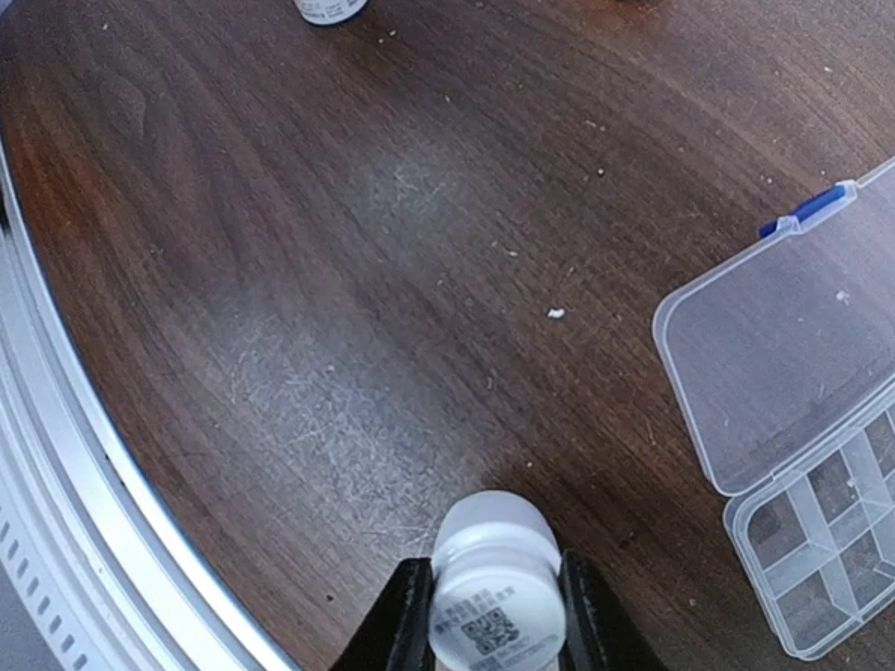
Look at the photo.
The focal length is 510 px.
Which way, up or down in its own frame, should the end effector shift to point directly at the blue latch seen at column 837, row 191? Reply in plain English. Move up.
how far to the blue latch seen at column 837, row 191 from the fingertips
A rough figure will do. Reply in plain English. approx 137 millimetres
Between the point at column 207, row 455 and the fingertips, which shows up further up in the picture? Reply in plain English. In the picture, the point at column 207, row 455 appears further up.
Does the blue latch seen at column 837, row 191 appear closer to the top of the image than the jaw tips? Yes.
